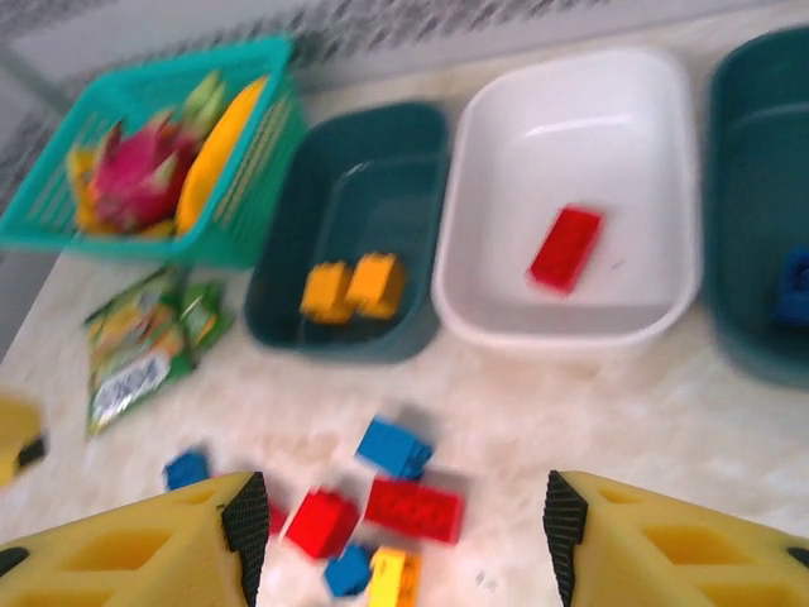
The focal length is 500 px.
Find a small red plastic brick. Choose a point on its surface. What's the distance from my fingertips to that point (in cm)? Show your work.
Where the fingertips would meet: pixel (408, 496), depth ≈ 9.3 cm
Small red plastic brick: pixel (558, 266), depth ≈ 36.8 cm
Ahead = object depth − fingertip depth = 36.8 − 9.3 = 27.5 cm
Right of the fingertips ≈ 11.3 cm
Down from the fingertips ≈ -6.7 cm
Distance = √(ahead² + right² + down²) = √(27.5² + 11.3² + (-6.7)²) = 30.5 cm
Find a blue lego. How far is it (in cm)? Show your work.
Position in the image: (392, 448)
Edges: (365, 435), (423, 466)
Apparent size = √((423 − 365)² + (466 − 435)²) = 66 px
True size ≈ 4.7 cm
Depth = focal length × true size ÷ apparent size = 500 × 4.7 ÷ 66 = 35.6 cm
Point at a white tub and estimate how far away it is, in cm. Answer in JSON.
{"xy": [588, 129], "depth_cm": 43.0}
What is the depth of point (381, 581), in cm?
31.1
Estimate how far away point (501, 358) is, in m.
0.38
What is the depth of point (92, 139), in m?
0.65
